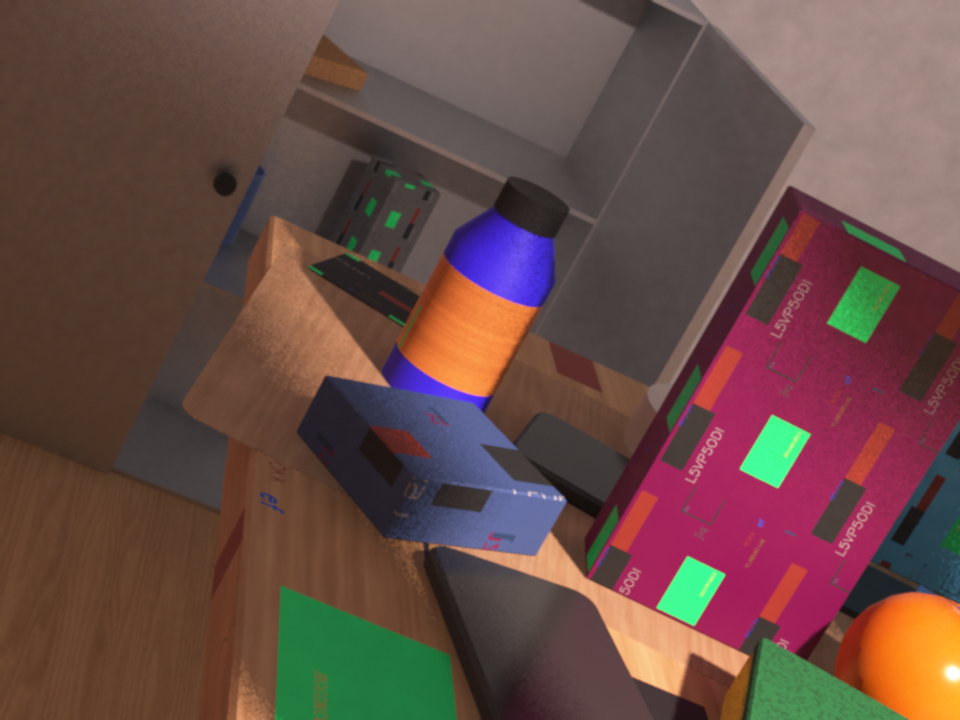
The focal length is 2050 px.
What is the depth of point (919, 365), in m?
0.770
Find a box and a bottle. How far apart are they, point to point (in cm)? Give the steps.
Box: pixel (788, 434), depth ~ 78.1 cm
Bottle: pixel (481, 299), depth ~ 86.4 cm
Offset across the image ~ 12.9 cm
Depth offset = 86.4 - 78.1 = 8.3 cm
Straight-line distance = sqrt(offset across the image**2 + depth offset**2) = sqrt(12.9**2 + 8.3**2) = 15.3 cm
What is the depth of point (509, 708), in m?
0.656
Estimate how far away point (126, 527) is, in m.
2.453
